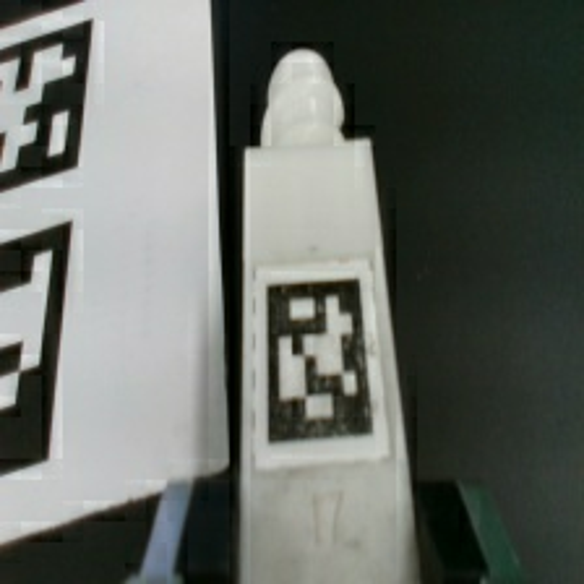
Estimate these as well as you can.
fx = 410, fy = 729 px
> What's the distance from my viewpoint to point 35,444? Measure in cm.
11.2cm
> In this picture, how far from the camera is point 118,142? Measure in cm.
14.5cm
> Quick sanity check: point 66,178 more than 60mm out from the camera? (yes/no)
yes
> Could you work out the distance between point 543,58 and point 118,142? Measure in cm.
14.8cm
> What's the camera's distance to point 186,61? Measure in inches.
6.1in
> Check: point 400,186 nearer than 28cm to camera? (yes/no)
yes
